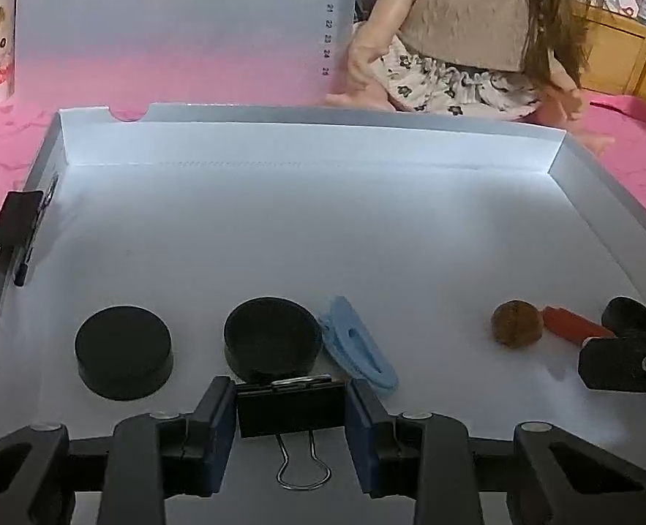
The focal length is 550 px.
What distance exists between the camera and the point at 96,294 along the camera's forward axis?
198 mm

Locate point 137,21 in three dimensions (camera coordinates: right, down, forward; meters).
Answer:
(-0.116, -0.154, 0.309)

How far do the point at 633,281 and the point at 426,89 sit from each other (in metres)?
0.20

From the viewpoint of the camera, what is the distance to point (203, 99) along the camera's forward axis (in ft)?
1.10

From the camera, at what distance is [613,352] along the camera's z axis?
0.527ft

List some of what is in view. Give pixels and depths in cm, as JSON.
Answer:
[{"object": "white tray", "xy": [626, 208], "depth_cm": 27.2}, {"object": "black binder clip", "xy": [292, 410], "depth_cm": 15.6}]

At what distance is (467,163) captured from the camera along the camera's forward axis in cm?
31.1

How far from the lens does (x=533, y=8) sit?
34.1cm

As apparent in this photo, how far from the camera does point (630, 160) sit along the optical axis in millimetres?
396

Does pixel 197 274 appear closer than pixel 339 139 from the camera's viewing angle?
Yes

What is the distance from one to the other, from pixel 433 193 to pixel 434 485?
22.6 centimetres

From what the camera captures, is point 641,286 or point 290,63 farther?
point 290,63

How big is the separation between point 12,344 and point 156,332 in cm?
5.2

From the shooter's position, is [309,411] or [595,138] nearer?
[309,411]

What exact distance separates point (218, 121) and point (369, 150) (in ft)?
0.27

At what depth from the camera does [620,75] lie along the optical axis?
472 millimetres

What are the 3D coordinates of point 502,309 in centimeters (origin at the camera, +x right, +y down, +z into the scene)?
(7.3, 1.9, 21.3)

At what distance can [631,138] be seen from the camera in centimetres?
43.1
